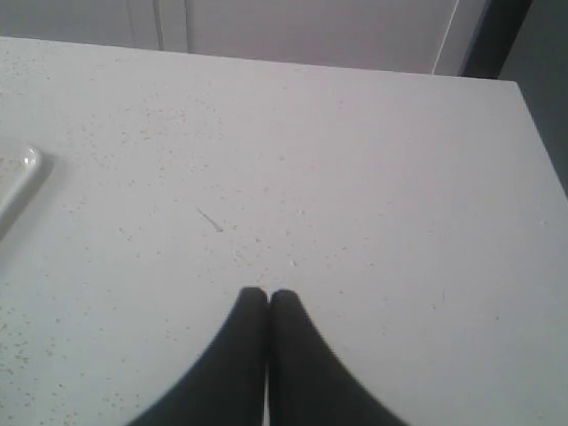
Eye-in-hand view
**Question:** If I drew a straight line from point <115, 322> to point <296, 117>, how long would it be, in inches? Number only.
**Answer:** 12.0

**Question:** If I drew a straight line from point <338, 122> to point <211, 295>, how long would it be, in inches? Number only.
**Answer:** 10.4

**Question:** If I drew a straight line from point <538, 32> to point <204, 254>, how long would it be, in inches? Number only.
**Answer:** 29.1

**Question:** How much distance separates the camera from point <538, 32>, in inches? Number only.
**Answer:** 34.2

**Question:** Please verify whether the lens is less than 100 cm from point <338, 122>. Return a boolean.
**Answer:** true

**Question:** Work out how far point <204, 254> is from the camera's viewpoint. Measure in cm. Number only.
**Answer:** 45.0

